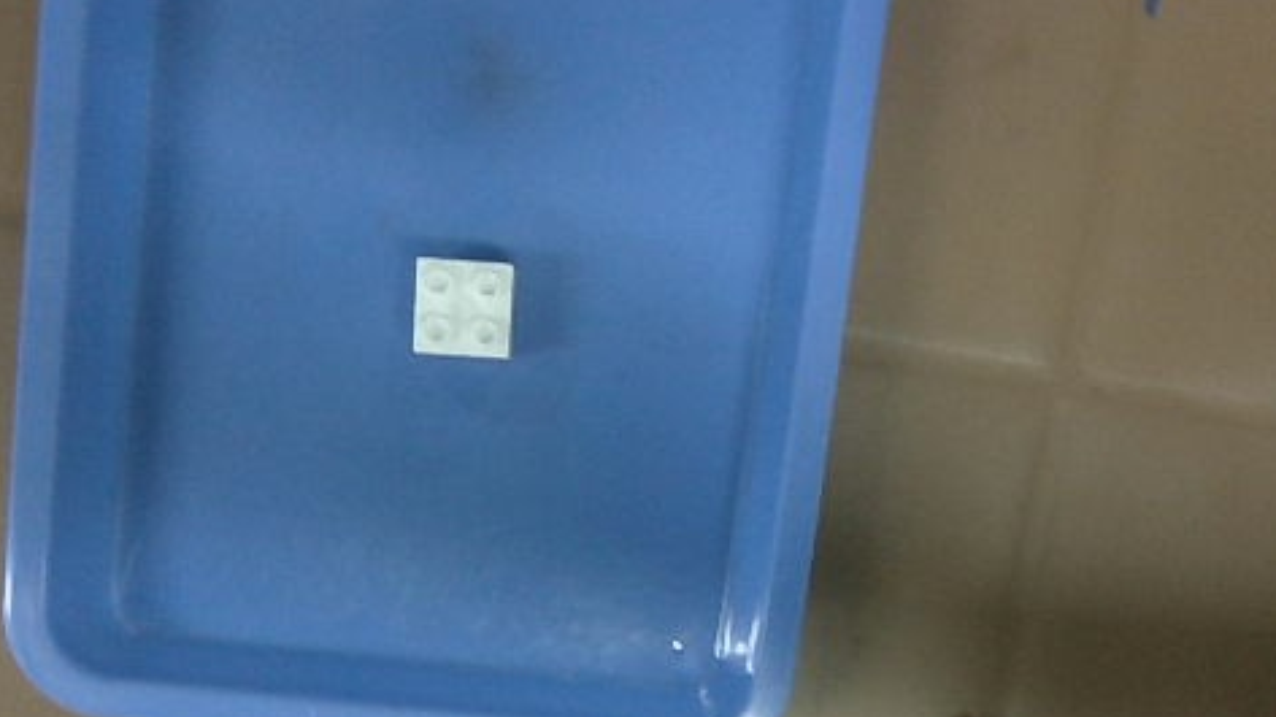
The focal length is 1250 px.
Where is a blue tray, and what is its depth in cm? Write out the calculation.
Location: (339, 63)
Endpoints: (29, 256), (841, 312)
Apparent span = sqrt((841 - 29)^2 + (312 - 256)^2) = 814 px
Actual span: about 26.3 cm
Distance = focal length * actual span / apparent span = 1250 * 26.3 / 814 = 40.4 cm
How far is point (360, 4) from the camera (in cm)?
42.7
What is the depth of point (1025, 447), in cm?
46.5
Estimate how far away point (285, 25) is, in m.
0.43
